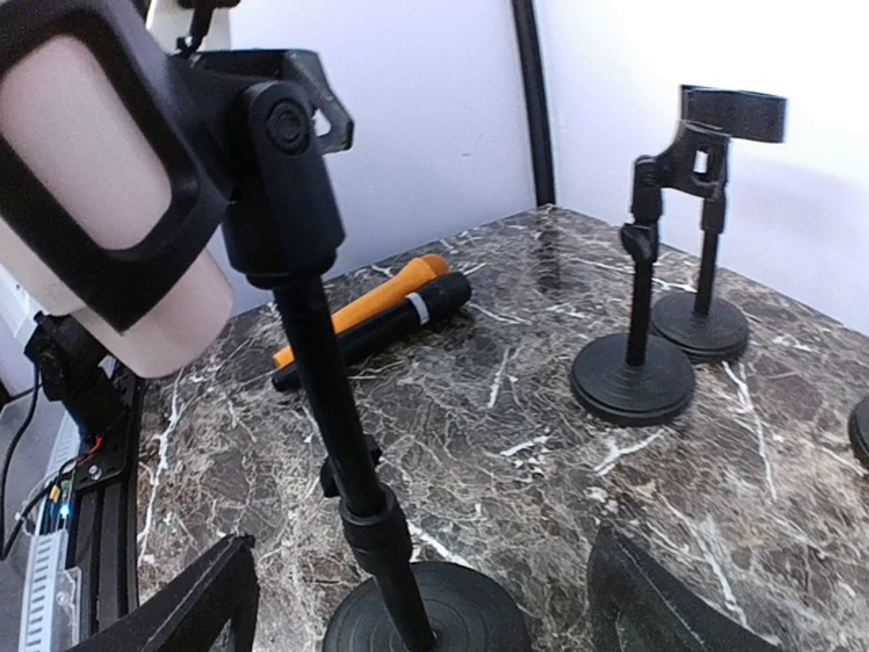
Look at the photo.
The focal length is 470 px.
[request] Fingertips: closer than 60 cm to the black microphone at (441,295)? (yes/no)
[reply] Yes
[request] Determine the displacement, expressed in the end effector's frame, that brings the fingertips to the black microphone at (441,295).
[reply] Right: 1.9 cm; down: 9.7 cm; forward: 40.1 cm
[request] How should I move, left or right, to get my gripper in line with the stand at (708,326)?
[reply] Right
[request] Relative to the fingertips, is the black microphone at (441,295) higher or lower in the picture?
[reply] Higher
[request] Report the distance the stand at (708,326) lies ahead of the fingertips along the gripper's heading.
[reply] 29.0 cm
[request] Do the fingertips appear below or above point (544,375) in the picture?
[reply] Below
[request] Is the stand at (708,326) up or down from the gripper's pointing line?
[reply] Down
